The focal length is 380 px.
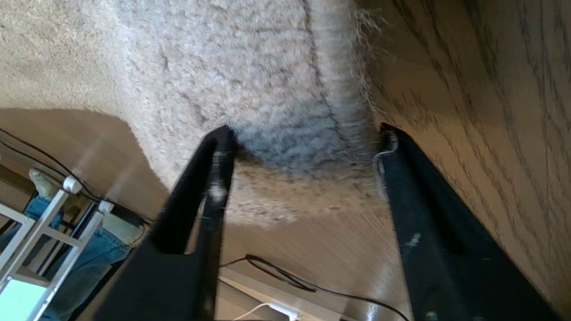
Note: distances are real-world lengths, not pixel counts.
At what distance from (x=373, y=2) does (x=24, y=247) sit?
4.220ft

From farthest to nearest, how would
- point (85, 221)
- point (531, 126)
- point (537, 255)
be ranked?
point (85, 221) > point (537, 255) > point (531, 126)

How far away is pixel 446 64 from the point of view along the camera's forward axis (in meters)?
0.166

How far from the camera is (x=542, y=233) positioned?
26.7 centimetres

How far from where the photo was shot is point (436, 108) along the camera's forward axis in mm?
195

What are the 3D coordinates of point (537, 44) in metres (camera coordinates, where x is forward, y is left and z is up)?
(0.142, -0.093, 0.043)

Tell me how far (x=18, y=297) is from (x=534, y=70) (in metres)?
1.572

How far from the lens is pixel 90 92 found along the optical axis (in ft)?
1.182

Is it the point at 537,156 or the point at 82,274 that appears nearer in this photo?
the point at 537,156

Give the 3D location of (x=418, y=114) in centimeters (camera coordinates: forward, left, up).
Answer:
(20.5, -7.1, 2.5)

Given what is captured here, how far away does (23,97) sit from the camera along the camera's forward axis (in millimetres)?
495

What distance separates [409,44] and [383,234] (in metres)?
0.273

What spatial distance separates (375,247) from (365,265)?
113 millimetres

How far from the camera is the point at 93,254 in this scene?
1.448m

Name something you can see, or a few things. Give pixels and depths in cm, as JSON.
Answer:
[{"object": "floor", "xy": [542, 117], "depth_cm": 17.2}]

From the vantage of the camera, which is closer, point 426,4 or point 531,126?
point 426,4

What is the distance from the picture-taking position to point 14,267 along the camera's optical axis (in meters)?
1.083

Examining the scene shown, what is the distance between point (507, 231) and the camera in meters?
0.284
